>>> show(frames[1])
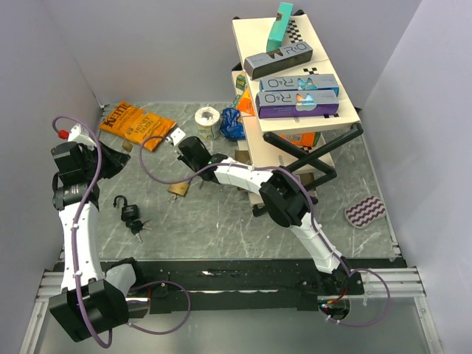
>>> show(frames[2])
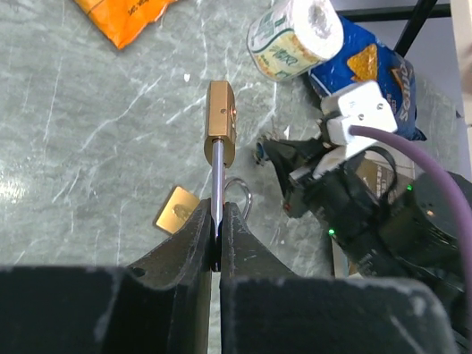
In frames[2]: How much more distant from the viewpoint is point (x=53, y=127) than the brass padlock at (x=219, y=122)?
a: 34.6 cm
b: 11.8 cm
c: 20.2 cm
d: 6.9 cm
c
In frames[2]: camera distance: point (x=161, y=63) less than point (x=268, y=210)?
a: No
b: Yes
b
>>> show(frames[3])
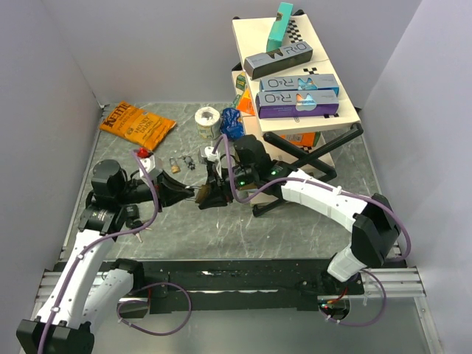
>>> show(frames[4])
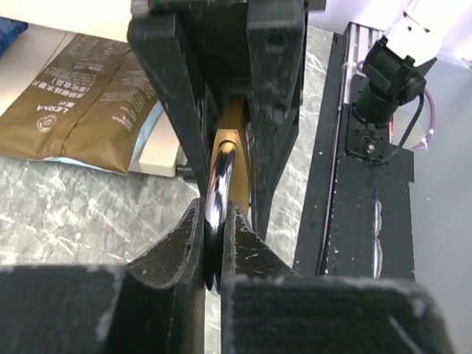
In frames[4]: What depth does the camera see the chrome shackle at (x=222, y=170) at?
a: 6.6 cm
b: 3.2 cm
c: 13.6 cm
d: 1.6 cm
c
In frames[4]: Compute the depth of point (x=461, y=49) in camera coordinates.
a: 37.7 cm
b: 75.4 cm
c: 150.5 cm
b
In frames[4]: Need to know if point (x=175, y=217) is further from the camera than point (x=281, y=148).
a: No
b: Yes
b
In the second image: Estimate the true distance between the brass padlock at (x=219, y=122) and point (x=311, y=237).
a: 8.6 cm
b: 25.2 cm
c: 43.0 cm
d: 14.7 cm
c
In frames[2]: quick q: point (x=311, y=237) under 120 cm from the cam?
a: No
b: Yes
b
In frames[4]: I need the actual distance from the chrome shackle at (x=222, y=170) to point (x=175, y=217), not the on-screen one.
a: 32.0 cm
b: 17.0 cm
a
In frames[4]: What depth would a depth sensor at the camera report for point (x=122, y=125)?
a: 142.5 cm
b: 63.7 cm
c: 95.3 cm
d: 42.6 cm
d
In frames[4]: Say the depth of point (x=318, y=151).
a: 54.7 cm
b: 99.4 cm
a
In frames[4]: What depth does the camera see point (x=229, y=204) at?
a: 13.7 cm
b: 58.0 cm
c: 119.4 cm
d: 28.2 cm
a
